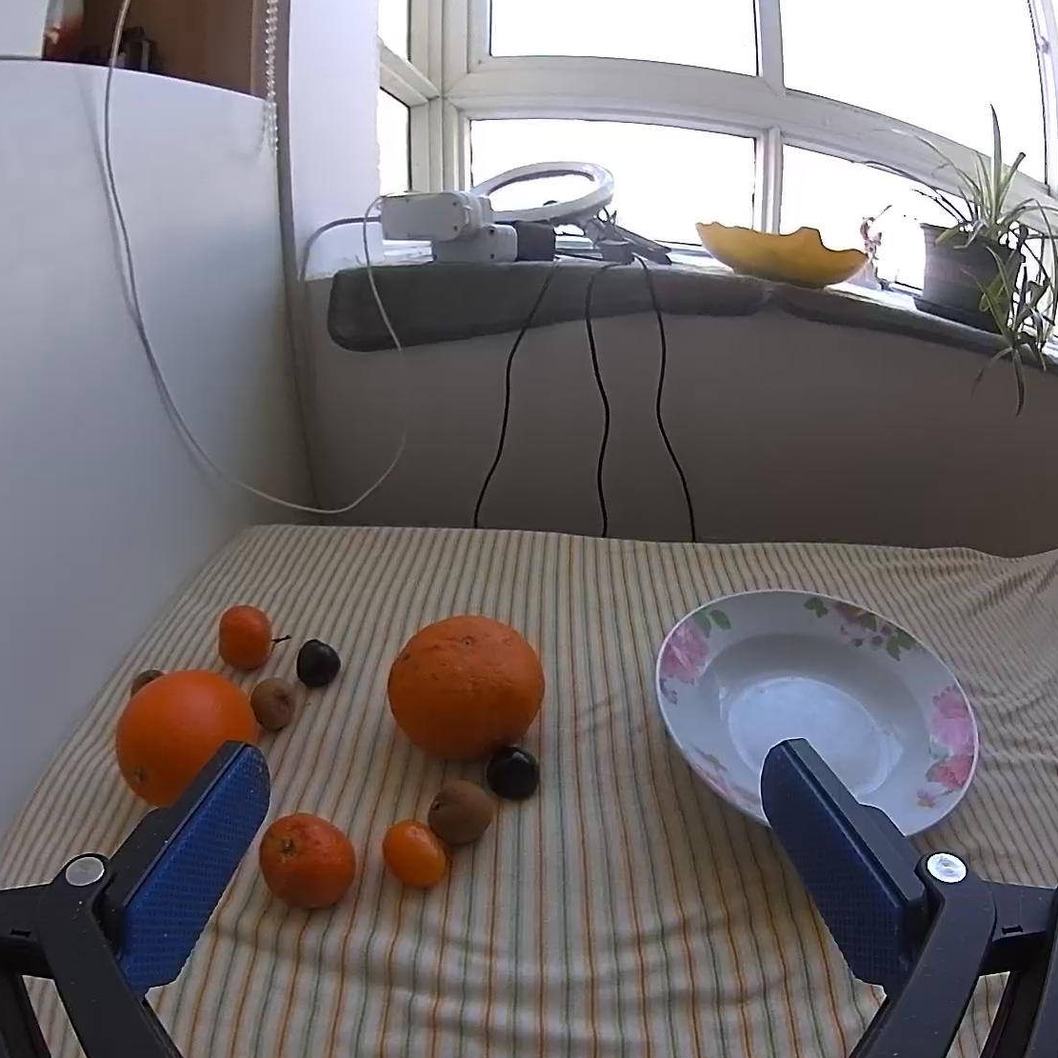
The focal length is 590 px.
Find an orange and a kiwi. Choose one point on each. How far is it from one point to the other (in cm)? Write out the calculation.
Orange: at (467, 682), depth ≈ 25.2 cm
Kiwi: at (461, 811), depth ≈ 22.4 cm
Difference in the image plane ≈ 5.0 cm
Depth difference = 25.2 − 22.4 = 2.8 cm
Total distance = √(difference in the image plane² + depth difference²) = √(5.0² + 2.8²) = 5.7 cm
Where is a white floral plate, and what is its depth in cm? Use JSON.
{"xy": [757, 669], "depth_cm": 31.0}
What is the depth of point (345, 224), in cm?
55.6
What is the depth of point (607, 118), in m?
0.96
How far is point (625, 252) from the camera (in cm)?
50.9
